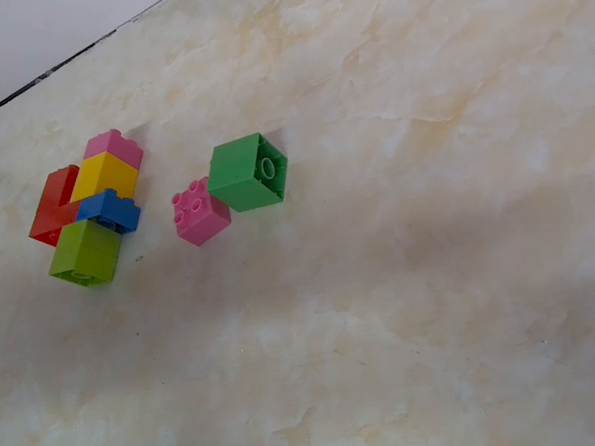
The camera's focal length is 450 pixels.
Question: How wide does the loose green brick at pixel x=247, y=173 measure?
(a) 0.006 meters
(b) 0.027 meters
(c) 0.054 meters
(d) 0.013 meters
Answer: (c) 0.054 meters

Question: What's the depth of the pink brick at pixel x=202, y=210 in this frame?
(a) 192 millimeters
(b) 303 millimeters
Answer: (b) 303 millimeters

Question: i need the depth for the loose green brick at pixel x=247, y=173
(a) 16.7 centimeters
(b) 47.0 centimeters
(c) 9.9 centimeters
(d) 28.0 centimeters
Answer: (d) 28.0 centimeters

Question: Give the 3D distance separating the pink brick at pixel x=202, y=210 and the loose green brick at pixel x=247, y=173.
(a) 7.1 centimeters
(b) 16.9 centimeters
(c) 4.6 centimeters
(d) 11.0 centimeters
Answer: (c) 4.6 centimeters

